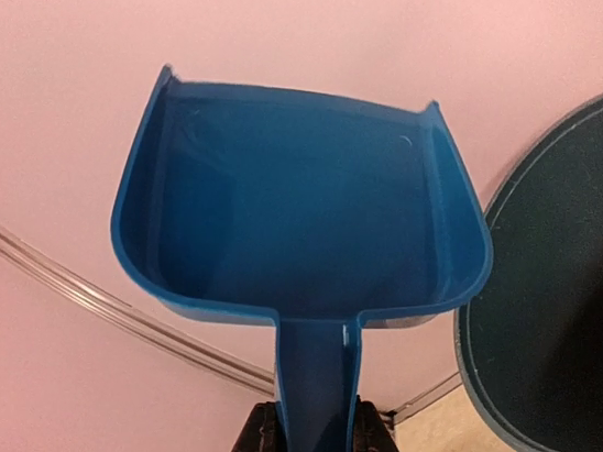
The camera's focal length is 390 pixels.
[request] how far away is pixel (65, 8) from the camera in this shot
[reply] Roughly 32.7 centimeters.
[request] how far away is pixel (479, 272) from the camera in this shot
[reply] Roughly 10.8 centimeters.
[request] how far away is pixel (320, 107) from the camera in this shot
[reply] Roughly 15.8 centimeters.
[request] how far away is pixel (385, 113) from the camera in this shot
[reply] Roughly 16.3 centimeters.
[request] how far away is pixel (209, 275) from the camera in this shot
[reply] Roughly 11.5 centimeters.
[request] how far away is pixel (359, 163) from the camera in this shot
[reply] Roughly 14.7 centimeters.
